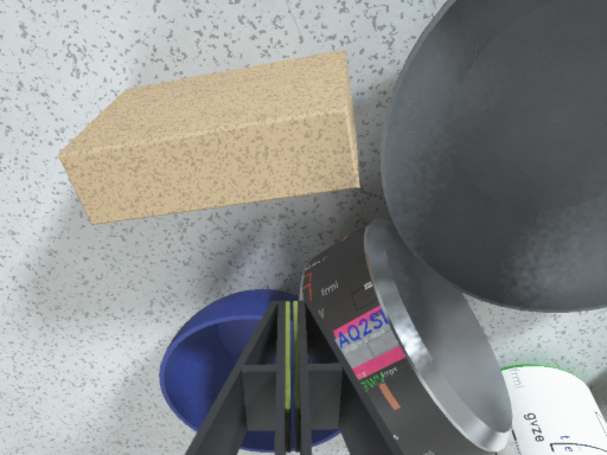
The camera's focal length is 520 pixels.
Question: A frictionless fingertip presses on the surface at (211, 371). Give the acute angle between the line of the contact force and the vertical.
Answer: Roughly 56°

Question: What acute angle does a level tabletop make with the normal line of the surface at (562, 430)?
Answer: Roughly 0°

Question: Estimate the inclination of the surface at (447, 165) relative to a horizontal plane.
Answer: Roughly 32°

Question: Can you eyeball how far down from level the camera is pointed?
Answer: Roughly 57°

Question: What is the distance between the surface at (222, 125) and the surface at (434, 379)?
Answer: Roughly 8.8 centimetres

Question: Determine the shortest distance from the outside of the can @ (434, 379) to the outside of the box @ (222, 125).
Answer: Roughly 2.7 centimetres

